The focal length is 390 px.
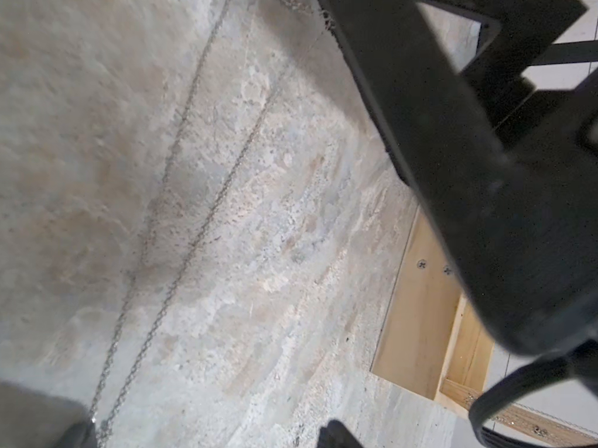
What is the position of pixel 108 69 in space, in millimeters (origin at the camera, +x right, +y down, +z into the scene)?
(-41, -31, 77)

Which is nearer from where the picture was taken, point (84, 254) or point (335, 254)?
point (84, 254)

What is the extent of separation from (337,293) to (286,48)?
0.12 m

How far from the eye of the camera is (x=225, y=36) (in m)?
0.11

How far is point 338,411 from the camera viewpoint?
0.24 metres

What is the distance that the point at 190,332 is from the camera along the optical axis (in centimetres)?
11.5

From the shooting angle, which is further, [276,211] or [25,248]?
[276,211]

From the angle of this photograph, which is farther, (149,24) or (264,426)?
(264,426)

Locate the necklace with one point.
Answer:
[171,161]

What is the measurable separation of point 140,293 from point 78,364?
2.1 cm

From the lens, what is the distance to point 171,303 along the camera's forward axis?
106 mm

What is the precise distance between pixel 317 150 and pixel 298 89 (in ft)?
0.09

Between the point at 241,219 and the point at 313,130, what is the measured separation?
50 mm

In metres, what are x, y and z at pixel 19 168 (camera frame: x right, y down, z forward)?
(-0.053, -0.010, 0.064)

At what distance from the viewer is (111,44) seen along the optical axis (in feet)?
0.25

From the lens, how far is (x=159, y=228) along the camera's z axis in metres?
0.10

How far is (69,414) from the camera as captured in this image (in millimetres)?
83

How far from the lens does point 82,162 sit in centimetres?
7.5
